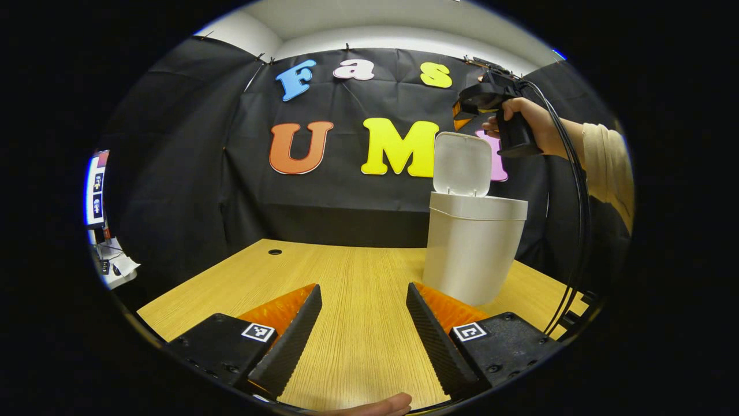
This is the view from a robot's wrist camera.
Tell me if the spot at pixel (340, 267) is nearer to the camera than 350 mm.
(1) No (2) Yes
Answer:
(1)
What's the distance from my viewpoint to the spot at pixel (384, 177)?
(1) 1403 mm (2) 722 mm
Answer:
(2)
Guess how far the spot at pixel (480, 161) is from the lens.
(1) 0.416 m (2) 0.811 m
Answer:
(1)
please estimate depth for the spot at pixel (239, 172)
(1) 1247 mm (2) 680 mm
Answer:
(2)
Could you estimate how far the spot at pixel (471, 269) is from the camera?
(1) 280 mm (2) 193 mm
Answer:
(1)
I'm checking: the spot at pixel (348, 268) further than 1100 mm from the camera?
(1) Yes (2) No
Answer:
(2)
